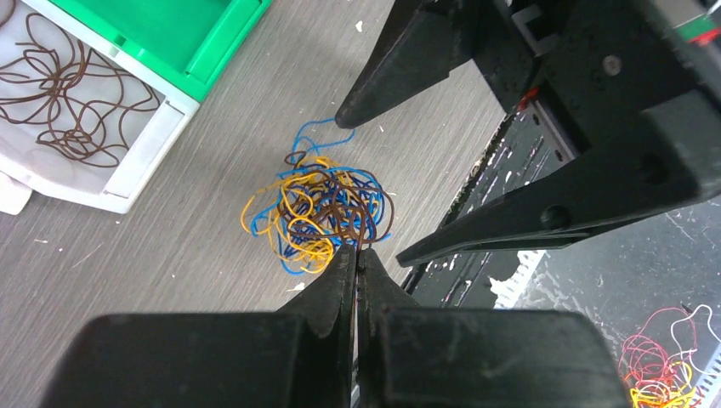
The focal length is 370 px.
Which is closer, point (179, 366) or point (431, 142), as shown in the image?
point (179, 366)

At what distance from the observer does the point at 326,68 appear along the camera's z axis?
14.75 inches

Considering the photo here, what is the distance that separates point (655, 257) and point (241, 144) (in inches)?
21.45

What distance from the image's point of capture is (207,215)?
1.209 feet

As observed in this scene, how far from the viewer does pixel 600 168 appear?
9.7 cm

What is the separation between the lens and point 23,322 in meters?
0.345

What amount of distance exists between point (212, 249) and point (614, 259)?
49.2 centimetres

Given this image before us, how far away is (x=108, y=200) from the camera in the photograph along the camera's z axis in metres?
0.308

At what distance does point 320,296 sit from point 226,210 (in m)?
0.309

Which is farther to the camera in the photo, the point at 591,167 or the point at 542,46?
the point at 542,46

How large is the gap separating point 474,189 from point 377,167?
12.0 cm

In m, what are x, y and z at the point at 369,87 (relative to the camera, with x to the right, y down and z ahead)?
(0.004, -0.055, 0.171)

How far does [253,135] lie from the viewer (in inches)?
14.51

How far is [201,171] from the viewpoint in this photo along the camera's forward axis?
362 millimetres

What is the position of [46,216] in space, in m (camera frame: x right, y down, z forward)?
(-0.292, 0.009, 0.339)

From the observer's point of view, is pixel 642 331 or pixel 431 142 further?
pixel 642 331

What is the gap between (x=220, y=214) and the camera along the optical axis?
1.217 feet
